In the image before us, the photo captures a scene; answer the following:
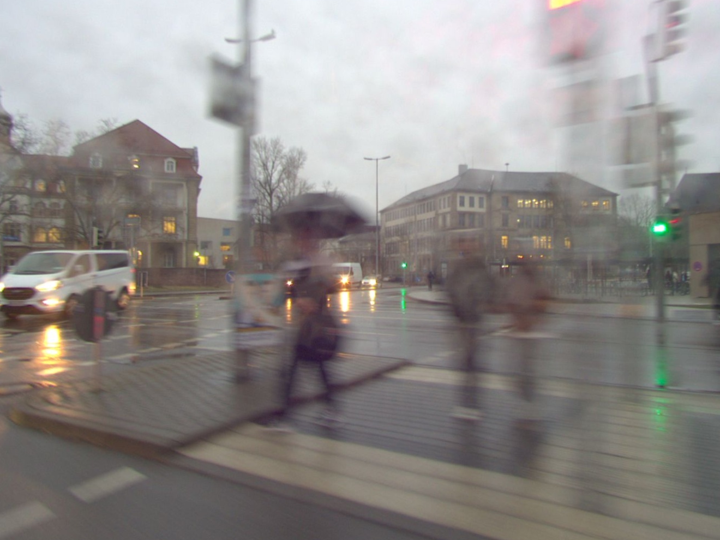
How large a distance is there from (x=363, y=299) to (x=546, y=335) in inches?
66.9

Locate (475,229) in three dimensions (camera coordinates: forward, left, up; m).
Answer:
(5.30, -1.13, 0.39)

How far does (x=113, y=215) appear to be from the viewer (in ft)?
238

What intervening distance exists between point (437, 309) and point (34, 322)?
46.3ft

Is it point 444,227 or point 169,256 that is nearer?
point 444,227

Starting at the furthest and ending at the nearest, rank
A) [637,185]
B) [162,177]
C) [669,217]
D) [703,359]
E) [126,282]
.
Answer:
1. [162,177]
2. [703,359]
3. [126,282]
4. [669,217]
5. [637,185]

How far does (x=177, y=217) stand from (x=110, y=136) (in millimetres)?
17601

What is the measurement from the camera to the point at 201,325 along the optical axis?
13.9 meters

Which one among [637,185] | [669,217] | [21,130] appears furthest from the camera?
[21,130]

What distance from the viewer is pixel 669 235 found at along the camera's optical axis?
1676 centimetres

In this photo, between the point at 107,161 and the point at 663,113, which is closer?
the point at 663,113

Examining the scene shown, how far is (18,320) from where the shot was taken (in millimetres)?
16191

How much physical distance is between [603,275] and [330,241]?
2.52 metres

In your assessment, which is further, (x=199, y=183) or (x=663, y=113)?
(x=199, y=183)

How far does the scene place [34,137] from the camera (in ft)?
190

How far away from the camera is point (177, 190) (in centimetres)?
7790

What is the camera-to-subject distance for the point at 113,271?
710 inches

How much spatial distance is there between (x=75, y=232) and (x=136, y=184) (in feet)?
34.0

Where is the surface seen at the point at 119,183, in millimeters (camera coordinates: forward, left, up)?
(63410, 28044, 9817)

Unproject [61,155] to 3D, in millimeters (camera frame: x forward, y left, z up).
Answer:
(58582, 32219, 12016)

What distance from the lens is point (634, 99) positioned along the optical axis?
3071 millimetres

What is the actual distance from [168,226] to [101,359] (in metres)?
52.1

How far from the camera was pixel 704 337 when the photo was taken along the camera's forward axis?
2944 cm
